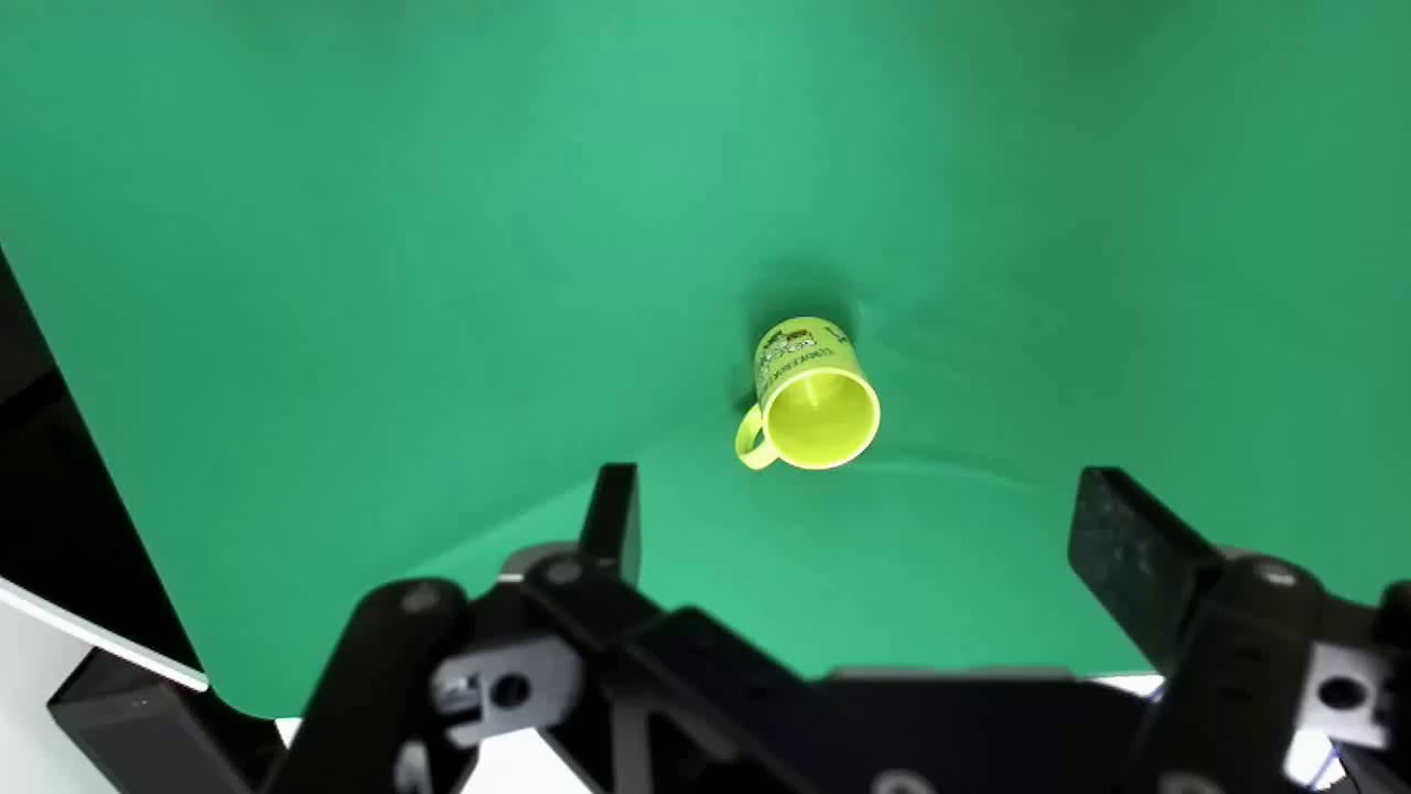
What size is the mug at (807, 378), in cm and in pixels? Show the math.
Real size ≈ 12.0 cm
Edges: (807, 317), (807, 469)
Size in pixels = 469 - 317 = 152 px
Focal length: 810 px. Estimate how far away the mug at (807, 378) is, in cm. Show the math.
Depth = focal length · real size / size in pixels = 810 · 12.0 / 152 = 63.9 cm
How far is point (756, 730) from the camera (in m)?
0.079
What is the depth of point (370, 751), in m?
0.082
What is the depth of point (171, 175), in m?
0.589
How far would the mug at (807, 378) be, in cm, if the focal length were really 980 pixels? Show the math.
Depth = focal length · real size / size in pixels = 980 · 12.0 / 152 = 77.4 cm
